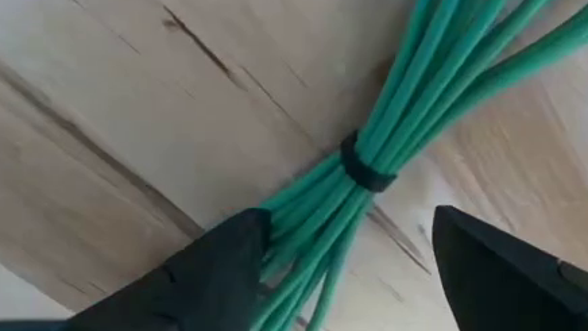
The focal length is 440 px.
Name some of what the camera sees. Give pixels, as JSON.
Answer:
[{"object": "black band", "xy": [360, 168]}]

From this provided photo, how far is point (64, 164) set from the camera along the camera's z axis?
0.274 feet

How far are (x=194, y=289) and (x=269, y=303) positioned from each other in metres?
0.041

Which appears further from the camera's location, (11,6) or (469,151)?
(469,151)

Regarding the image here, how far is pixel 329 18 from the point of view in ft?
0.250

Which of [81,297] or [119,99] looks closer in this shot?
[119,99]

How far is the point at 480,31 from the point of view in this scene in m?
0.078

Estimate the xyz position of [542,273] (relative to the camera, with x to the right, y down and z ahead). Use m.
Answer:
(0.040, 0.017, 0.068)

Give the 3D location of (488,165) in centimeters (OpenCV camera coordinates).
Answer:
(4.5, 0.0, 9.8)

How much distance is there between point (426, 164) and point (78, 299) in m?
0.083

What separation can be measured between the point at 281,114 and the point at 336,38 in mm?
17

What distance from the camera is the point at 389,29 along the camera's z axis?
0.079 meters

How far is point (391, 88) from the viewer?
83mm

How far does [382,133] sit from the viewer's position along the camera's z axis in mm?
85

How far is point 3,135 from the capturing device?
80mm

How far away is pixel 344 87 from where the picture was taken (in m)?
0.084

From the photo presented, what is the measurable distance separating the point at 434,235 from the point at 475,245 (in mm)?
20

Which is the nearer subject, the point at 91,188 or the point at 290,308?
the point at 91,188
